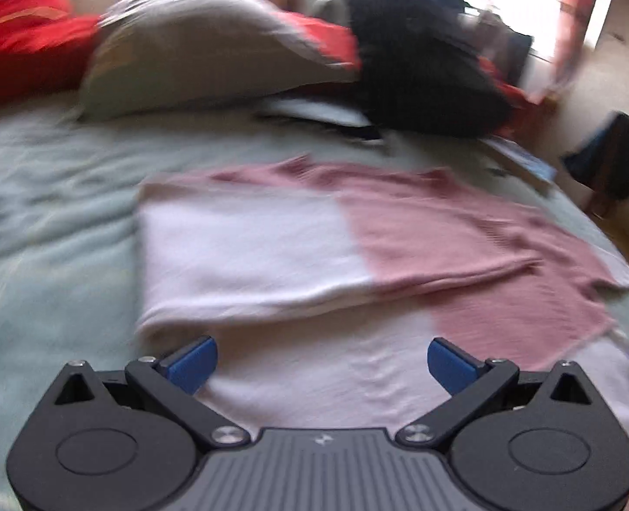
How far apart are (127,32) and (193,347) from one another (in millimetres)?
528

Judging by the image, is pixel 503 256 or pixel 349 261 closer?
pixel 349 261

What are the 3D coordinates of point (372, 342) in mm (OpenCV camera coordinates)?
(33, 50, 180)

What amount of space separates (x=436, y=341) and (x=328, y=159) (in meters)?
0.294

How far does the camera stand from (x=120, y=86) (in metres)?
0.357

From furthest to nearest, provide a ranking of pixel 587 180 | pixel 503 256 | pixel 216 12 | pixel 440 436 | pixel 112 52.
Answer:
pixel 587 180, pixel 216 12, pixel 112 52, pixel 503 256, pixel 440 436

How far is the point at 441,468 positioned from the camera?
0.049 m

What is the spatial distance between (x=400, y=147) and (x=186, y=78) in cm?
34.5

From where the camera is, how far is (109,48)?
1.157ft

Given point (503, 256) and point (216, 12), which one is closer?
point (503, 256)

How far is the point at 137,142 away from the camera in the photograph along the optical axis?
1.043ft

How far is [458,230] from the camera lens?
0.988 feet

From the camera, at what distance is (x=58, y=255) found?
17.3 centimetres

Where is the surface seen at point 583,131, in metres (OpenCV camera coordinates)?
(1.542, -0.734, 1.285)

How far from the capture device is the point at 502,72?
58.76 inches

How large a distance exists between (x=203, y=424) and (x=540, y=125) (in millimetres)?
2311

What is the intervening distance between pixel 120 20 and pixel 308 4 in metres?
1.556

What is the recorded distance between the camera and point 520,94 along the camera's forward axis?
2.523ft

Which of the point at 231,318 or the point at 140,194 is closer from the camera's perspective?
the point at 231,318

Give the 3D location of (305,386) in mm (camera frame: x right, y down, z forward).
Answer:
(-5, 64, 151)

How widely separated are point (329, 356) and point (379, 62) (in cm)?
51.1

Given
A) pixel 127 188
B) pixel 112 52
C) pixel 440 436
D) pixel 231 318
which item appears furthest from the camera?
pixel 112 52

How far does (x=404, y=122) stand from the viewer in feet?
1.774
